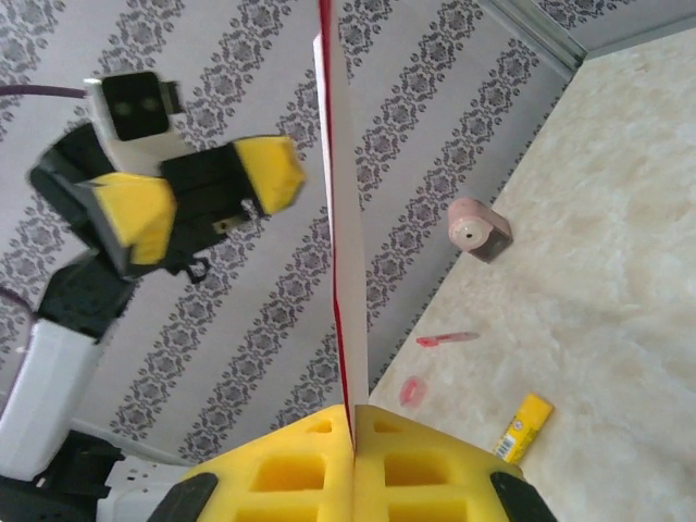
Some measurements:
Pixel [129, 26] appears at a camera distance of 63.3 centimetres.
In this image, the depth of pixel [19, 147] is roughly 64.6 centimetres.
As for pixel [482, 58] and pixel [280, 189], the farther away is pixel [482, 58].
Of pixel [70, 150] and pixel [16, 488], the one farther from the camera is pixel [16, 488].
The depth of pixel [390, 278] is 80.6 centimetres.
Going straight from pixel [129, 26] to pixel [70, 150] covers 42.3 centimetres.
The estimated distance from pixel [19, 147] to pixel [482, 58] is 76.2 centimetres.
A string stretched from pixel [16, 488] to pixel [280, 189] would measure 39.1 centimetres.
